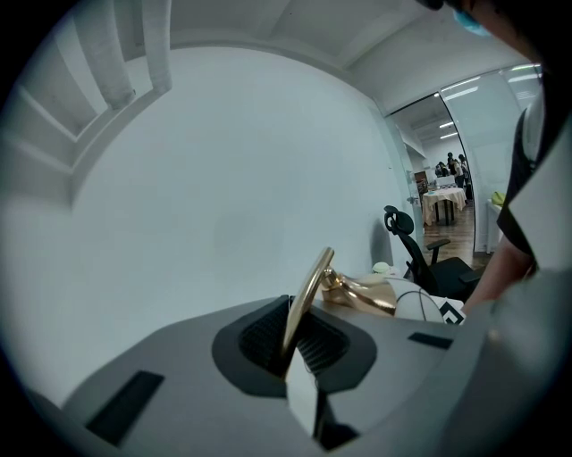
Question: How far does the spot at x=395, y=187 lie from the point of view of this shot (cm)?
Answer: 113.0 cm.

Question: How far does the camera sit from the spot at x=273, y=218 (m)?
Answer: 0.534 m.

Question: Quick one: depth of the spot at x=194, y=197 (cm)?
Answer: 40.4 cm.

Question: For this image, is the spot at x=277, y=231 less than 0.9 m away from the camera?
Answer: Yes.

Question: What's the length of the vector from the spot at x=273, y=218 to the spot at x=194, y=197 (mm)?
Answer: 299 mm.

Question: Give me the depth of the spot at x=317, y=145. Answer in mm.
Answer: 659 mm.

